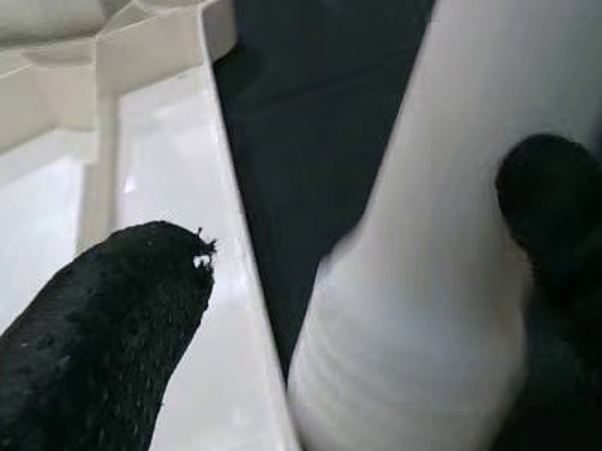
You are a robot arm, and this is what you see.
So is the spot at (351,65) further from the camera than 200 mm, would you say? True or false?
true
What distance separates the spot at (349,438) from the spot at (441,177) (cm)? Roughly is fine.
6 cm
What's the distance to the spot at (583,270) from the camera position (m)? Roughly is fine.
0.08 m
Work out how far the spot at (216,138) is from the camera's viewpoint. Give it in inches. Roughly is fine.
10 in
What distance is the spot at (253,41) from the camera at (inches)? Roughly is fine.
13 in
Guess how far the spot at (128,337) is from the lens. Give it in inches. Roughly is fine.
3 in
